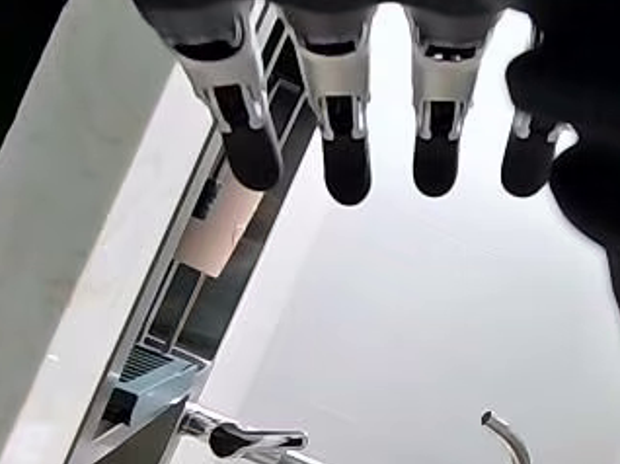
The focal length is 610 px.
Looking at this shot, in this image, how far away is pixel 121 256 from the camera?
36.6cm

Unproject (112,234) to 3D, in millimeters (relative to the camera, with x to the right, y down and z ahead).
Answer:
(-99, 3, 342)

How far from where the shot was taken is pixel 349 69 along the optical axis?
15.2cm

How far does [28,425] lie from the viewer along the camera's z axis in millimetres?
341

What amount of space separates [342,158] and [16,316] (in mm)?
219

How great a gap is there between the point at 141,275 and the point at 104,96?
118 mm

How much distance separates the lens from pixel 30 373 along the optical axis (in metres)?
0.328

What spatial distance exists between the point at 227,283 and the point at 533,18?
725 mm

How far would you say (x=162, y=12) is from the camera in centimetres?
9.4

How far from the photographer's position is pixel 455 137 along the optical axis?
0.175 m

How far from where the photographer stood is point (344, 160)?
182mm

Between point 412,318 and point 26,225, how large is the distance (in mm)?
1331

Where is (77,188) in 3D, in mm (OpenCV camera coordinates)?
(-110, -19, 330)

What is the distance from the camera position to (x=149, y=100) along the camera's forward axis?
33.1cm

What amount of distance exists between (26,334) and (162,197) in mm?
106

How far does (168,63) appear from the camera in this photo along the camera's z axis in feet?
1.086

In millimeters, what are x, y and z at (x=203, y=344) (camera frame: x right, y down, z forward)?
(-127, 139, 768)
